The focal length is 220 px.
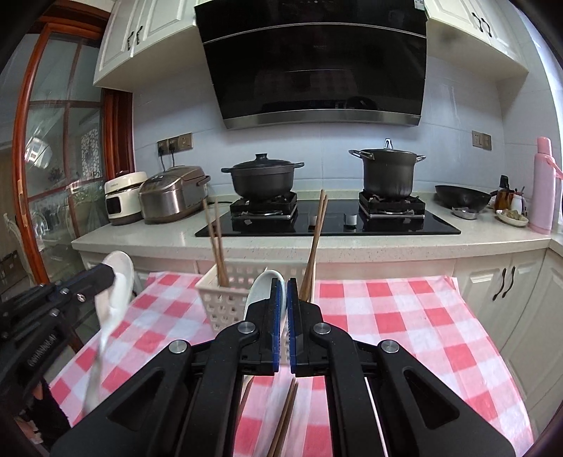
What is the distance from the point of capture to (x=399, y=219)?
0.627m

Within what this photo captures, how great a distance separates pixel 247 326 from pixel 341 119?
95.3cm

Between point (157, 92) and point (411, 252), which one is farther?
point (157, 92)

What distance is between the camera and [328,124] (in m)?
0.916

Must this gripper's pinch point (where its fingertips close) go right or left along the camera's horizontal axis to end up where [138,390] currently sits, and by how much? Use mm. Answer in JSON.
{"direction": "left", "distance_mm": 46}

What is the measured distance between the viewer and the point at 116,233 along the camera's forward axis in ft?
2.394

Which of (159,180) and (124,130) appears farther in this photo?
(124,130)

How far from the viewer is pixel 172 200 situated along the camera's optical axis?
2.547 ft

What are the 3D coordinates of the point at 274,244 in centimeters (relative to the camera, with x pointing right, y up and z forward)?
(-1.8, -2.9, 51.2)

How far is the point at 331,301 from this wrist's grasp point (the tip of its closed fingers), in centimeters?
34.3

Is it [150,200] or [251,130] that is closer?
[150,200]

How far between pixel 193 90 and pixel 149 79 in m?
0.335

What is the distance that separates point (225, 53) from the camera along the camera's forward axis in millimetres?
623

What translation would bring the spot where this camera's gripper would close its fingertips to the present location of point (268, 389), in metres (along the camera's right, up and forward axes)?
(-0.021, -0.183, 0.118)

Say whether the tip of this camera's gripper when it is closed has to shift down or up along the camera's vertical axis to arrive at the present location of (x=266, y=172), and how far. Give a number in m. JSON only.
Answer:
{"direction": "up", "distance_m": 0.229}

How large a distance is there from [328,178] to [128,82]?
1.309m

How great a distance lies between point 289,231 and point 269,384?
402 millimetres

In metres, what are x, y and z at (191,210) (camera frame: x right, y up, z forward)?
(-0.387, 0.095, 0.865)

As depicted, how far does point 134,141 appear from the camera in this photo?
1.084 meters

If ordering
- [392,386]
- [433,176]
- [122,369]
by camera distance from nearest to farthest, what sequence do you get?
[392,386] → [122,369] → [433,176]

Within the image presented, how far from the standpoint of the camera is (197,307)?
439 millimetres

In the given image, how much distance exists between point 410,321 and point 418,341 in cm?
5.4

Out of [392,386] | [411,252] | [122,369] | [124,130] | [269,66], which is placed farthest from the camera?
[124,130]

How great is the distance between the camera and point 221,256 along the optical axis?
0.323 m

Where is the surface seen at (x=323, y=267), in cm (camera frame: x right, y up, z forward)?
(9.7, -8.2, 50.5)

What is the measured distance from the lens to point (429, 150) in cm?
86.3

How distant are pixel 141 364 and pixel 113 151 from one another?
1.350 metres
